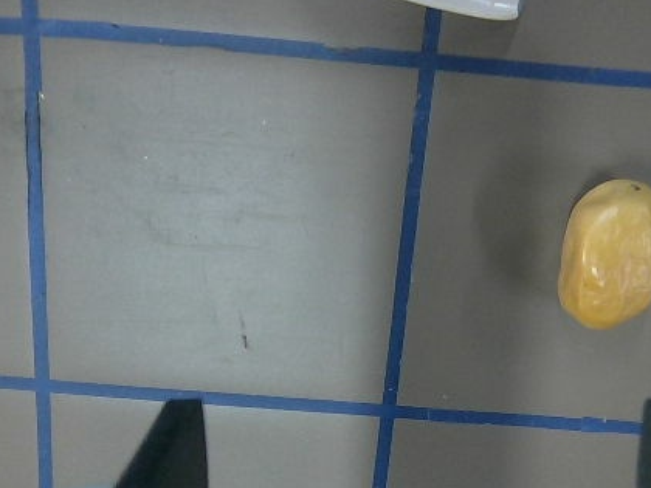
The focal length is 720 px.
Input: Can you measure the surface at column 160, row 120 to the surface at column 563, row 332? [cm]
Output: 28.9 centimetres
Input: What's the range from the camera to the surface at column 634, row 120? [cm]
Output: 43.8 centimetres
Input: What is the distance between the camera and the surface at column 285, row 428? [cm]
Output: 47.8 centimetres
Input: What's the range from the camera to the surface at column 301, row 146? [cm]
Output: 44.3 centimetres
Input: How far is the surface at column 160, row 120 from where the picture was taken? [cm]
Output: 44.0 centimetres
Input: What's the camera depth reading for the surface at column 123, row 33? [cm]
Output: 43.0 centimetres
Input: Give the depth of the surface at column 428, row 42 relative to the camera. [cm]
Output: 42.9 centimetres
